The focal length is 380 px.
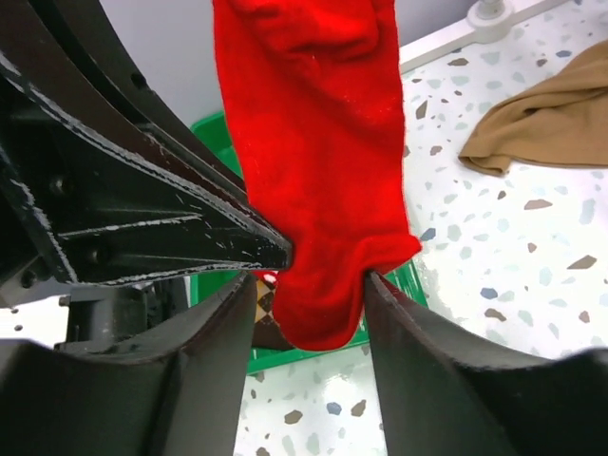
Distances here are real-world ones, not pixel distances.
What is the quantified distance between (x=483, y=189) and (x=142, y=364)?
0.437 m

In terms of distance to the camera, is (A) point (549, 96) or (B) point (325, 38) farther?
(A) point (549, 96)

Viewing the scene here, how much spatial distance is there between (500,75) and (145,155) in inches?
19.93

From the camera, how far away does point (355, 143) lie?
0.477ft

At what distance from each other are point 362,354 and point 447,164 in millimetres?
247

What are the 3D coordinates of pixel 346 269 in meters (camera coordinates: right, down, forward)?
(0.013, 0.013, 0.141)

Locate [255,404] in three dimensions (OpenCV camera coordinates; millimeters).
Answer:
(-62, 188, 410)

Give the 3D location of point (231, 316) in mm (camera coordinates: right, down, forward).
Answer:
(-22, 23, 103)

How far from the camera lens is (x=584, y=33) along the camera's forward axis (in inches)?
18.28

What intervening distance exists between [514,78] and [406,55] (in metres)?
0.147

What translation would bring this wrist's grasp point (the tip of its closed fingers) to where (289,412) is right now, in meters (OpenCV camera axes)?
(-0.022, 0.172, 0.245)

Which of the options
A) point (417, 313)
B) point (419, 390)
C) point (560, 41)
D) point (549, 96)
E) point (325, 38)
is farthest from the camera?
point (560, 41)

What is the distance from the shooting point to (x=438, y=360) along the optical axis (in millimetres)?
62

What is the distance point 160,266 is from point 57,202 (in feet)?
0.128

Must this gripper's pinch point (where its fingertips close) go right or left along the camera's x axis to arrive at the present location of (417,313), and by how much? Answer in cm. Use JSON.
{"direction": "right", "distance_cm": 2.9}

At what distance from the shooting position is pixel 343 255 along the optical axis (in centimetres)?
14.2

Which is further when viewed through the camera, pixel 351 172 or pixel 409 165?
pixel 409 165

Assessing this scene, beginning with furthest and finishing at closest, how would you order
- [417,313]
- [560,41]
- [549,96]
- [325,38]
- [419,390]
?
[560,41], [549,96], [325,38], [417,313], [419,390]

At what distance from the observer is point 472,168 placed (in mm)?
436

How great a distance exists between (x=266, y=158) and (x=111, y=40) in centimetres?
6.5

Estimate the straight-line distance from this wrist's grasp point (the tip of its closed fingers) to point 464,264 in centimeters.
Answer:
29.8

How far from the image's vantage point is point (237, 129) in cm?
13.4

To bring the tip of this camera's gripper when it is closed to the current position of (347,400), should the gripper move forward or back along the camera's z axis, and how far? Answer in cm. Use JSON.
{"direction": "forward", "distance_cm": 23.1}

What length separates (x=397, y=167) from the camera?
0.149m

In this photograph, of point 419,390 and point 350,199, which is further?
point 350,199

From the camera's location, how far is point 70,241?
0.417 feet

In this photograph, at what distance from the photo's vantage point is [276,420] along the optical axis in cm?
39.5
